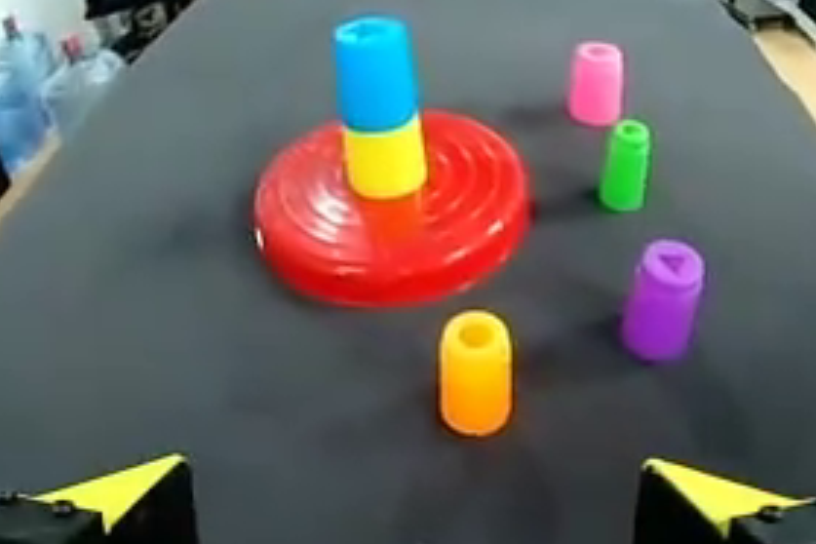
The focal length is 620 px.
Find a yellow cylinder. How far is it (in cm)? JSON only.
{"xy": [387, 165], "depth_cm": 35.2}
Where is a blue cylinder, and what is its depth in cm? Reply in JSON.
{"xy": [372, 57], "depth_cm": 31.3}
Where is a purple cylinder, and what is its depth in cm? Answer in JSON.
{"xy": [665, 291], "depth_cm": 26.4}
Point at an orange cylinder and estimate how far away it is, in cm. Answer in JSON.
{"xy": [478, 346], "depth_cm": 25.5}
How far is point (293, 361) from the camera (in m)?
0.31
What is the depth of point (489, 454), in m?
0.26
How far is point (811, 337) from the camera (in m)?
0.29
